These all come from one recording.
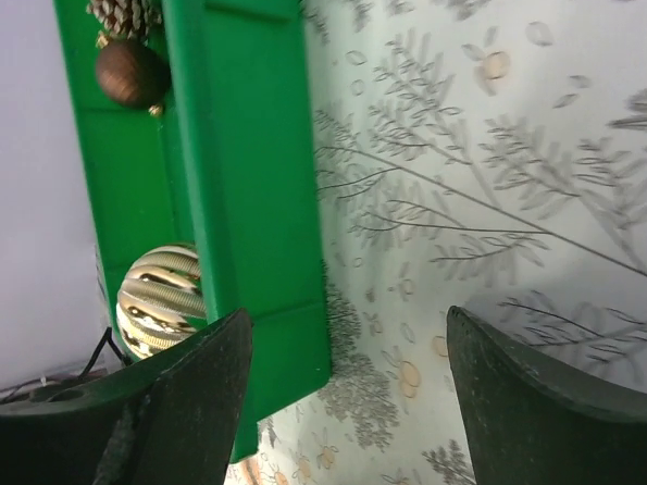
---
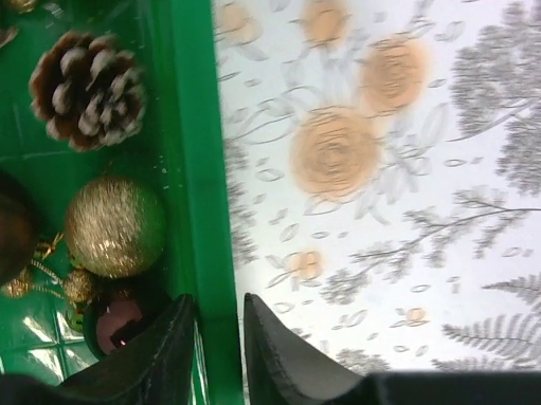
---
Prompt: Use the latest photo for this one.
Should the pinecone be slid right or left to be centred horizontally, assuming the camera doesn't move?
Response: Right

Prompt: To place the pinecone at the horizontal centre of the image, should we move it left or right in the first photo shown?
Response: Right

